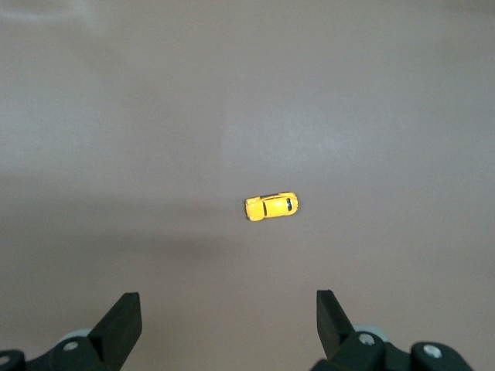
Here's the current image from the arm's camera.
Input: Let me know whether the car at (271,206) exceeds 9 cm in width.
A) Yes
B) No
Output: B) No
